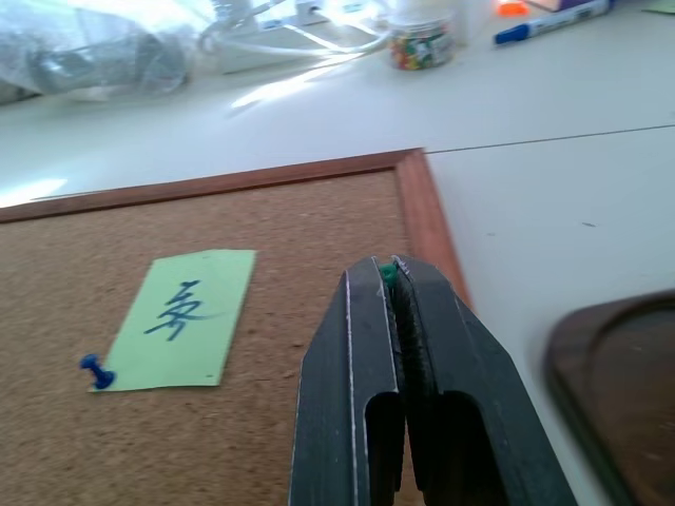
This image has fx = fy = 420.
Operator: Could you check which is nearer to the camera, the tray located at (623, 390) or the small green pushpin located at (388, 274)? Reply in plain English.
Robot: Checking the tray located at (623, 390) against the small green pushpin located at (388, 274), the one with less depth is the small green pushpin.
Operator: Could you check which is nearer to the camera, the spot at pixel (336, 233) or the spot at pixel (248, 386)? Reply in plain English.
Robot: Checking the spot at pixel (336, 233) against the spot at pixel (248, 386), the one with less depth is the spot at pixel (248, 386).
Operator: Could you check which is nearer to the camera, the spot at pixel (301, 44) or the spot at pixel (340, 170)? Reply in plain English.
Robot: Checking the spot at pixel (301, 44) against the spot at pixel (340, 170), the one with less depth is the spot at pixel (340, 170).
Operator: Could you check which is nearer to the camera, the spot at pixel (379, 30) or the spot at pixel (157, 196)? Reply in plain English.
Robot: Checking the spot at pixel (379, 30) against the spot at pixel (157, 196), the one with less depth is the spot at pixel (157, 196).
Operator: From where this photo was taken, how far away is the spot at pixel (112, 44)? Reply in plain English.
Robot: In this image, the depth of the spot at pixel (112, 44) is roughly 42.8 centimetres.
